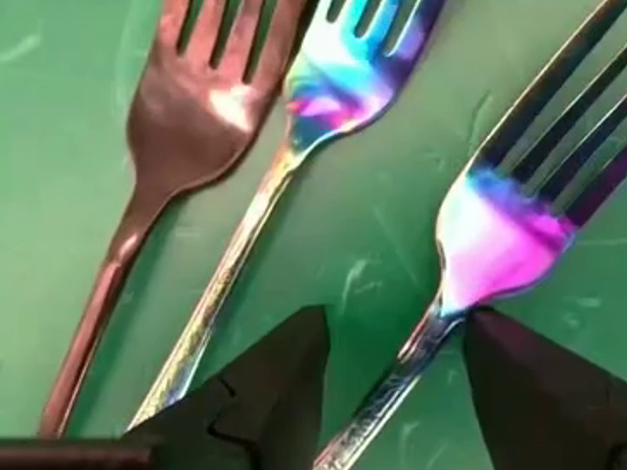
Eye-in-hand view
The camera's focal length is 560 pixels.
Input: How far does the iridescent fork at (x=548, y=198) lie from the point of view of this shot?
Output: about 4.0 inches
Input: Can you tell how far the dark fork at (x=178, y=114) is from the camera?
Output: about 4.3 inches
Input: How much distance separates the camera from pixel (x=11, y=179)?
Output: about 4.5 inches
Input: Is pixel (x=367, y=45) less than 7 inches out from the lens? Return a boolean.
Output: true
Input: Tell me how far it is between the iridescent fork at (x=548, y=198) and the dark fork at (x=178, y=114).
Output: about 2.8 inches
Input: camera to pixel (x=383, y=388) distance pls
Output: about 4.2 inches
